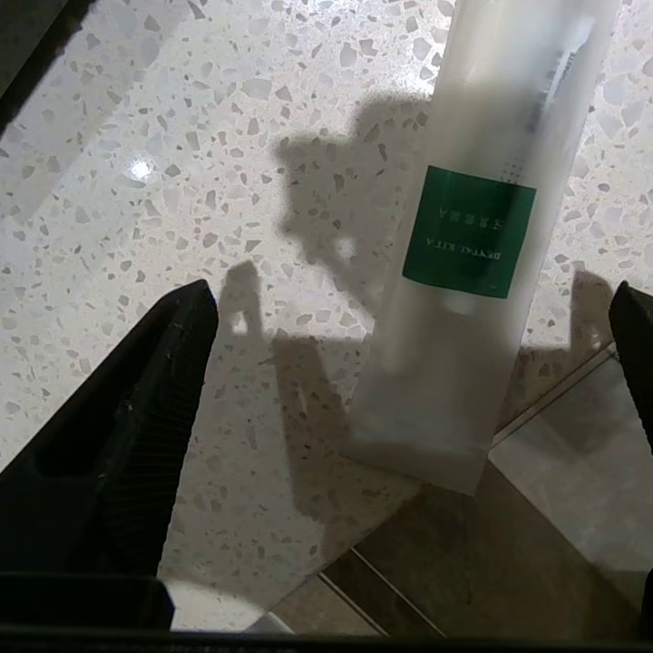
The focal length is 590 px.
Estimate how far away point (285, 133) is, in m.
0.159
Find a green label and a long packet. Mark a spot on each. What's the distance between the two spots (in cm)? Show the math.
Green label: at (472, 219), depth ≈ 14.5 cm
Long packet: at (524, 43), depth ≈ 14.0 cm
Gap in the image plane ≈ 4.2 cm
Depth gap = 14.5 - 14.0 = 0.5 cm
Straight-line distance = √(gap in the image plane² + depth gap²) = √(4.2² + 0.5²) = 4.2 cm
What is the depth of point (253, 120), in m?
0.158
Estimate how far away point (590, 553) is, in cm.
122.4
